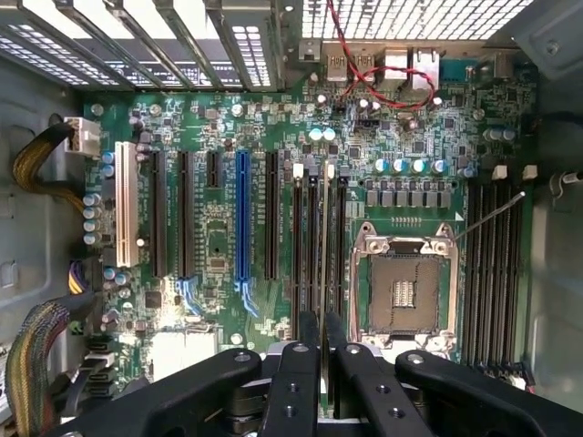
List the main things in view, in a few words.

motherboard, CPU socket, slots, cables, metal case, black gripper

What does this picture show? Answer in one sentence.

A black gripper reaches over a green motherboard inside an open metal computer case, with cables along the left side.

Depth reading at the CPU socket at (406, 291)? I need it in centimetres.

26.0 centimeters

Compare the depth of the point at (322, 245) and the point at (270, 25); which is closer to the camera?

the point at (270, 25)

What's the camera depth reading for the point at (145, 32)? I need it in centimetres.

16.8 centimeters

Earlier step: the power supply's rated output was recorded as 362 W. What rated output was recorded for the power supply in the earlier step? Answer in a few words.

362 W

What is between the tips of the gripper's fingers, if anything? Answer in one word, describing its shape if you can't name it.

Strip

